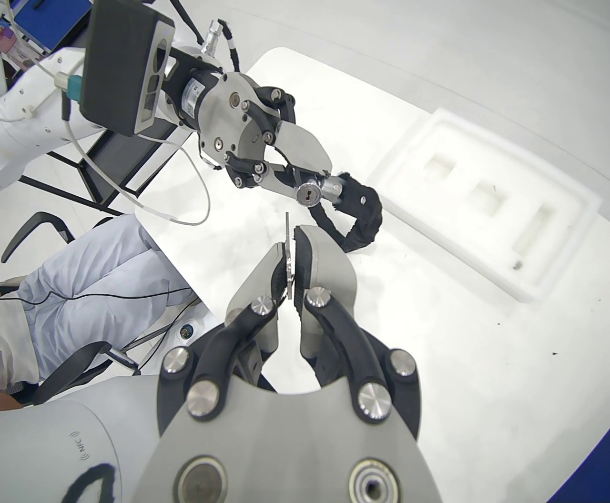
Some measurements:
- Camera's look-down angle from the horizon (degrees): 74
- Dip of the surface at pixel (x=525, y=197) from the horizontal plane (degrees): 9
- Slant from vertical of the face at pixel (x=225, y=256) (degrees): 90
